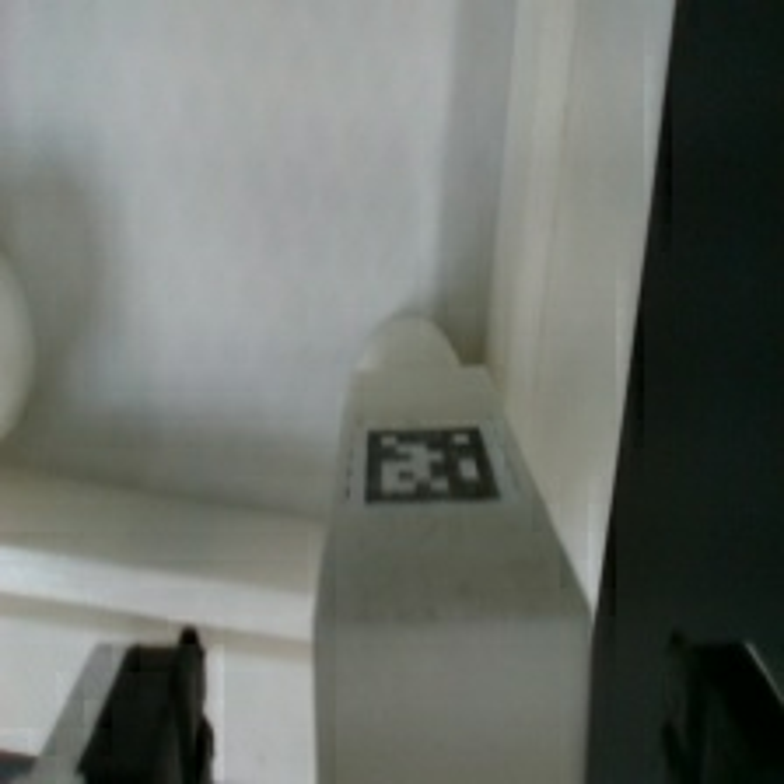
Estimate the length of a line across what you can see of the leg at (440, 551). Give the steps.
Actual size ≈ 3.0 cm
Edges: (327, 551), (565, 551)
Size in pixels = 565 − 327 = 238 px
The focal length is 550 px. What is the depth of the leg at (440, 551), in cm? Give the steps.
Distance from the camera = focal length × actual size ÷ size in pixels = 550 × 3.0 ÷ 238 = 6.9 cm
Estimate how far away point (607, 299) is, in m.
0.124
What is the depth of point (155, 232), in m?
0.143
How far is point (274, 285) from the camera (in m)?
0.146
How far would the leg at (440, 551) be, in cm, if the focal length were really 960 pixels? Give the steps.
Distance from the camera = focal length × actual size ÷ size in pixels = 960 × 3.0 ÷ 238 = 12.1 cm
